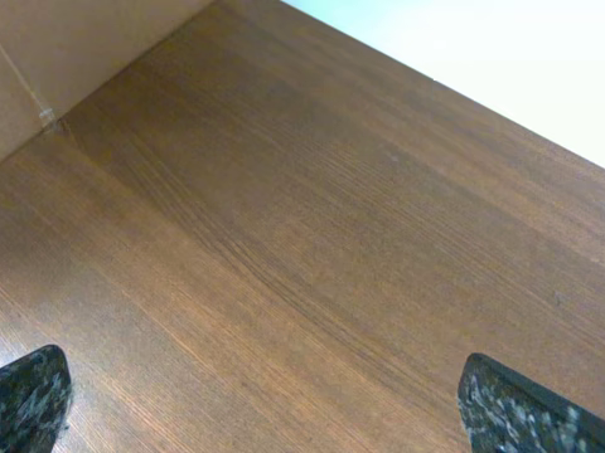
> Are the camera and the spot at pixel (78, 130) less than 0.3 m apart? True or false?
False.
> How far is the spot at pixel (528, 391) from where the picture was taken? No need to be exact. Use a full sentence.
The photo places the spot at pixel (528, 391) at a depth of 0.08 m.
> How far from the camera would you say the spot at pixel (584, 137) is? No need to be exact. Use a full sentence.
The z-distance from the camera to the spot at pixel (584, 137) is 0.57 m.
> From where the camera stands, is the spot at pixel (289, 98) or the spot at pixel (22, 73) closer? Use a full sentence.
In the comparison between the spot at pixel (289, 98) and the spot at pixel (22, 73), the closer to the camera is the spot at pixel (22, 73).
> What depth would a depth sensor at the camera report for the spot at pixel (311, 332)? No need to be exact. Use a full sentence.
As far as I can tell, the spot at pixel (311, 332) is 0.45 m from the camera.
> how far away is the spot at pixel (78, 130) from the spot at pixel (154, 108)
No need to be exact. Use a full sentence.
The Euclidean distance from the spot at pixel (154, 108) to the spot at pixel (78, 130) measures 0.11 m.
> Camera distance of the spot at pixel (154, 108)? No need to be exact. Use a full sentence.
The scene depth at the spot at pixel (154, 108) is 0.58 m.
